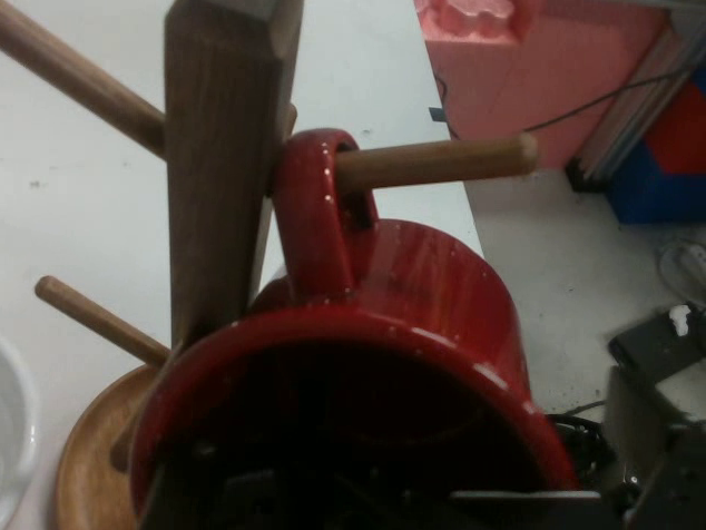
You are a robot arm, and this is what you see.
**Question:** I need to know which of the wooden peg seen at (x=435, y=164) and the point at (x=38, y=344) is farther from the camera.
**Answer:** The point at (x=38, y=344).

**Question:** Looking at this photo, what's the depth of the point at (x=313, y=146)?
**Answer:** Approx. 15.3 cm.

**Question:** Report the depth value at the point at (x=659, y=95).
**Answer:** Approx. 124.8 cm.

**Question:** What depth would a depth sensor at the camera report for the point at (x=139, y=370)?
**Answer:** Approx. 39.8 cm.

